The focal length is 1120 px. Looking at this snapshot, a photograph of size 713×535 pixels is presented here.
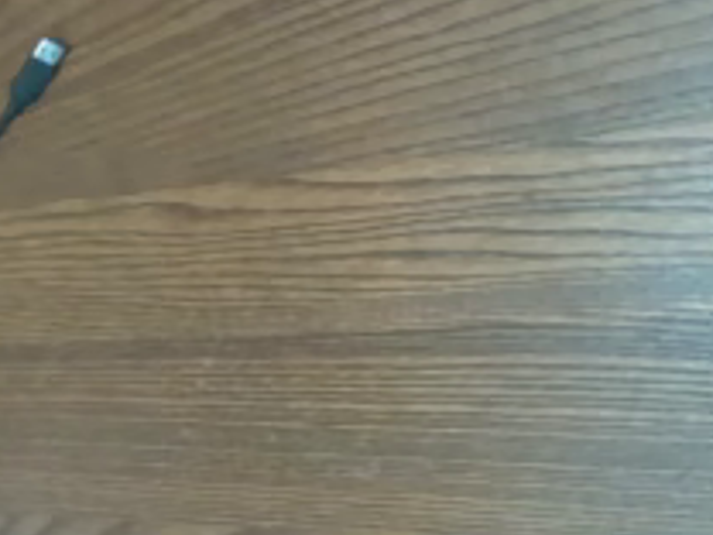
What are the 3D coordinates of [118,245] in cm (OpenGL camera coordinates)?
(-12.0, 1.2, -56.1)

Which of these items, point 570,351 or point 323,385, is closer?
point 570,351

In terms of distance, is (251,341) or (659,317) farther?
(251,341)

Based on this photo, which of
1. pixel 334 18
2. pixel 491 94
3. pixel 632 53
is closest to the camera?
pixel 632 53

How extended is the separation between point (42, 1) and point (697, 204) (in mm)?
348

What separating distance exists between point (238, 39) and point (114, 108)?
0.08 meters

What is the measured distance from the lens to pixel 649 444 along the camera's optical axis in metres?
0.44

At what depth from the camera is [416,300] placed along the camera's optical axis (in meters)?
0.48

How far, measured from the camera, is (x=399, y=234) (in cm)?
48.4

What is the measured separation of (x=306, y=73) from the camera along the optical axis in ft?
1.64

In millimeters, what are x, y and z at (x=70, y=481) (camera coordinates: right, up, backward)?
(-150, -112, -590)

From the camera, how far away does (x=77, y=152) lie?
56.9 centimetres

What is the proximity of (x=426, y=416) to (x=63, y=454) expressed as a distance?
0.706ft

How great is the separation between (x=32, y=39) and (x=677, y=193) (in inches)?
13.45

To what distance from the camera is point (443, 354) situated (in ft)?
1.57

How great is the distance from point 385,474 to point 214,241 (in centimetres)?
13.6

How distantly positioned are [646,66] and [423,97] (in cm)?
9.6

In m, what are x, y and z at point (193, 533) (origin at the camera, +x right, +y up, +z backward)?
(-0.080, -0.130, -0.554)

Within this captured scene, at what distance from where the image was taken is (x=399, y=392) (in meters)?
0.49

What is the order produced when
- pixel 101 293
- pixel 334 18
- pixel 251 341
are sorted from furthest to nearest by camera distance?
pixel 101 293, pixel 251 341, pixel 334 18

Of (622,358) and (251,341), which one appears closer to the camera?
(622,358)

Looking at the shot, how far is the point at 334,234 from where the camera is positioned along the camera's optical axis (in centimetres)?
50.0

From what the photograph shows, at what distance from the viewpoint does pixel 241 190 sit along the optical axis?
1.714 ft
